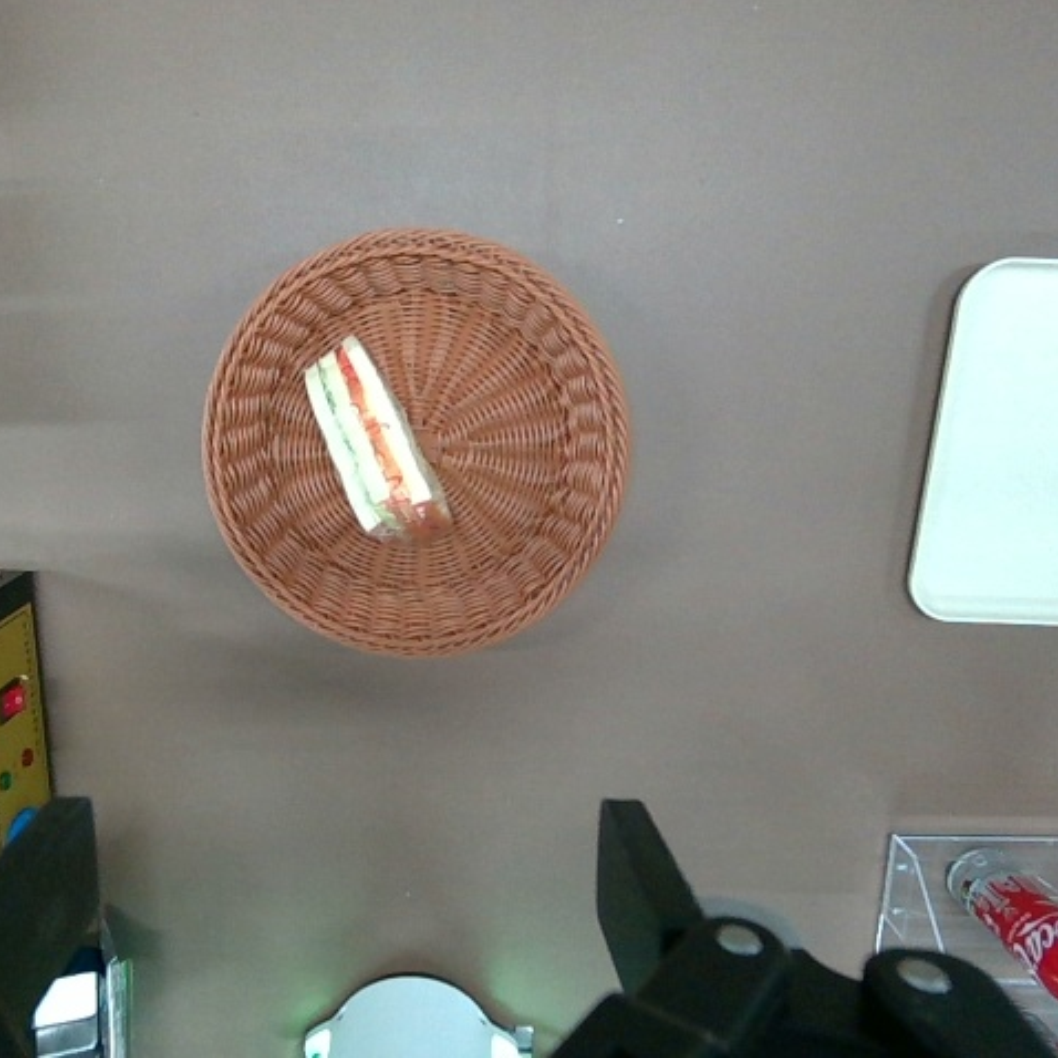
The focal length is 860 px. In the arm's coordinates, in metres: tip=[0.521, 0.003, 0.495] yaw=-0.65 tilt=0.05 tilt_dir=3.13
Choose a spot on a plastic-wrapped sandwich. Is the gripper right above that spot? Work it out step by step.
Plastic-wrapped sandwich: pixel (384, 472)
Spot straight below the gripper: (419, 507)
Gap right in the image ≈ -0.022 m
Gap up in the image ≈ 0.019 m
Image right, in the arm's axes = (cos(yaw), sin(yaw)) = (cos(-0.65), sin(-0.65)) = (0.796, -0.605)
Image up, in the arm's axes = (-sin(yaw), cos(yaw)) = (0.605, 0.796)
Move = gap right × image right + gap up × image up = -0.022 × (0.796, -0.605) + 0.019 × (0.605, 0.796) = (-0.006, 0.028) m
Target = tip + move = (0.521, 0.003) + (-0.006, 0.028) = (0.515, 0.031) m
Length of the move = √((-0.006)² + 0.028²) = 0.029 m
Lined up (within 0.02 m)? 0.029 ≥ 0.02, so no
